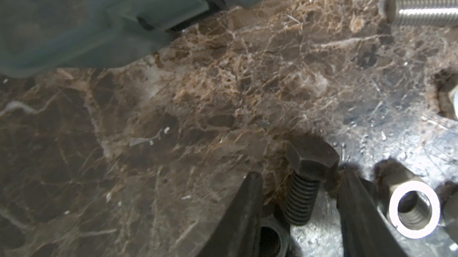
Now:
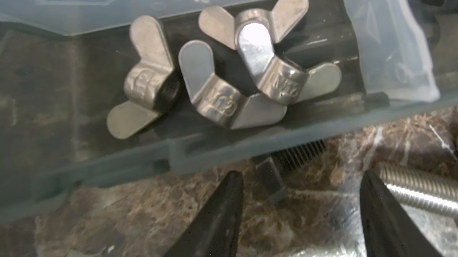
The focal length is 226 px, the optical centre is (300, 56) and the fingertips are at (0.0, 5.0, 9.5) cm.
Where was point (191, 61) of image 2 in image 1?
out of view
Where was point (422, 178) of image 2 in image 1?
out of view
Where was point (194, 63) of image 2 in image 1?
out of view
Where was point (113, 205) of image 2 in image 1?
[158, 93]
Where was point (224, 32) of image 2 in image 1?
out of view
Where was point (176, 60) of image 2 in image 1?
out of view
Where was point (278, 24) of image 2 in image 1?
out of view
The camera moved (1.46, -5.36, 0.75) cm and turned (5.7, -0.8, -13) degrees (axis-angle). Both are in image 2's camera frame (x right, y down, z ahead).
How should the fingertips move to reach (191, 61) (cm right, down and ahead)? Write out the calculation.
Same point in image 1: out of view, so can't triangulate
Depth by eye ≈ 10.5 cm
Right of the camera = (x - centre x) · depth / focal length = (191 - 300) · 10.5 / 226 = -5.1 cm
Down from the camera = (y - centre y) · depth / focal length = (61 - 56) · 10.5 / 226 = 0.2 cm
Offset = (right, down, depth) - fingertips = (-5.1, 0.2, 10.5) - (0.0, 5.0, 9.5) = (-5.1, -4.8, 1.0) cm
Between the fingers? no
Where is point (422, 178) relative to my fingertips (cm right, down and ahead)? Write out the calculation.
Same point in image 1: out of view, so can't triangulate
Depth by eye ≈ 10.2 cm
Right of the camera ≈ 5.5 cm
Down from the camera ≈ 5.2 cm
Offset = (right, down, depth) - fingertips = (5.5, 5.2, 10.2) - (0.0, 5.0, 9.5) = (5.5, 0.2, 0.7) cm
Between the fingers? no
